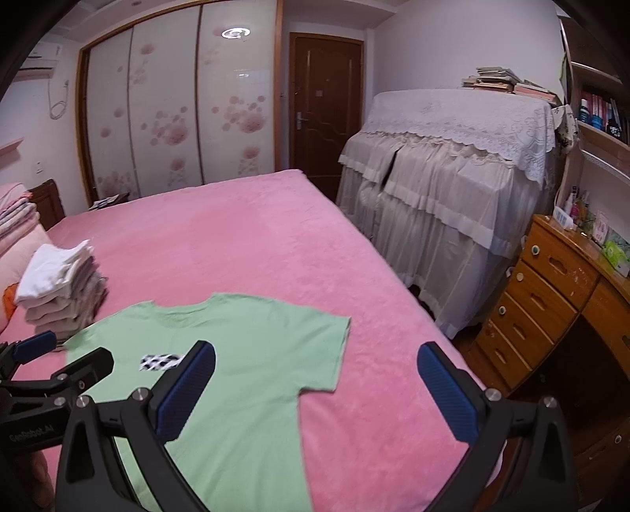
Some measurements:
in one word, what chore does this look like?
folding

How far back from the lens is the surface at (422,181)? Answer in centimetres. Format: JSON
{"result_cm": 102.9}

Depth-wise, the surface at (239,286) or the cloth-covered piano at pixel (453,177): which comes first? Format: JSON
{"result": "surface at (239,286)"}

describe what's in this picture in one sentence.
a bedroom with a light green t-shirt laid out on a pink bed next to a stack of folded clothes, with a floral sliding-door wardrobe, a lace-covered piece of furniture and a wooden desk around it, and black gripper jaws in the foreground.

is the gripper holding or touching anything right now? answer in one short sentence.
no, the gripper jaws look open and empty.

